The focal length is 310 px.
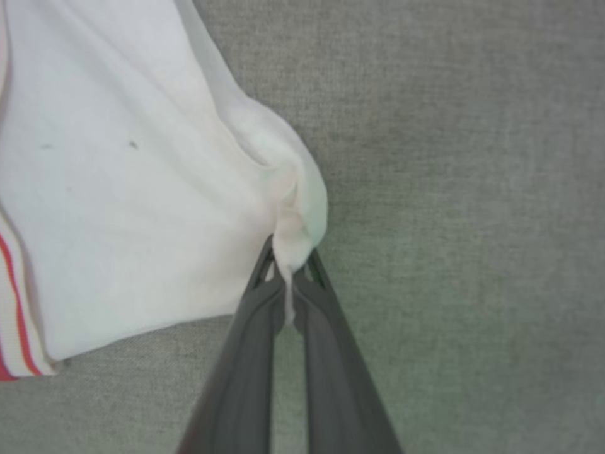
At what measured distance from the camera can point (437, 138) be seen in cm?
10.0

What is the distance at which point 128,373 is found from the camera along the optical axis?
0.362 ft

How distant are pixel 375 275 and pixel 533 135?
0.069 metres

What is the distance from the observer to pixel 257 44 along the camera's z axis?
0.093 meters

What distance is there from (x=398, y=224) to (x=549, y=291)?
0.195ft

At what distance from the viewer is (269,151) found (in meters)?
0.093

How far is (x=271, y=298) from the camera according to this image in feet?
0.247

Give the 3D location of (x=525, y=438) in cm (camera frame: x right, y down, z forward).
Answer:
(8.7, 8.2, 11.9)

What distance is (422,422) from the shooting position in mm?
117

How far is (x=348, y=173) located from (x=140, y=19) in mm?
80

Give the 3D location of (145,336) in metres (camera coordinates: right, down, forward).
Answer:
(-0.057, 0.040, 0.107)

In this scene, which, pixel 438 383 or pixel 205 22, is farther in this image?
pixel 438 383

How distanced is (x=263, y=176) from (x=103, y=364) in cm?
9.3

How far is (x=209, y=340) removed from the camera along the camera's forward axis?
4.27 inches

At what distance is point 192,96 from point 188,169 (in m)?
0.022

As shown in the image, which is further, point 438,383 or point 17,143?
point 438,383

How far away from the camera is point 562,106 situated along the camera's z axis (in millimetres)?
100

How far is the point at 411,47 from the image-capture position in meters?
0.096

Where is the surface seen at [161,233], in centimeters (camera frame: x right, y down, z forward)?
(-4.7, 0.2, 9.9)

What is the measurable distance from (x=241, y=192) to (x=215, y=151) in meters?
0.015
